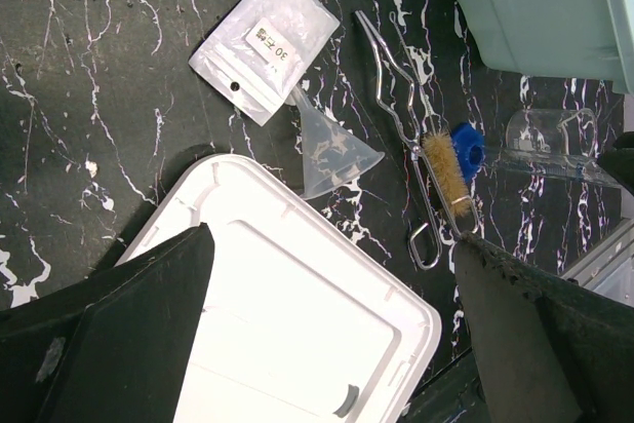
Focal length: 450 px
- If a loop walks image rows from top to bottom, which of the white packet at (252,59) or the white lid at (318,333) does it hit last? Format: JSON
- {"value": "the white lid"}
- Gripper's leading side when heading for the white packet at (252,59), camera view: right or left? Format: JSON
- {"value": "left"}
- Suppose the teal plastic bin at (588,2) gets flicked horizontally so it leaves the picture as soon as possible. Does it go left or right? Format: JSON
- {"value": "right"}
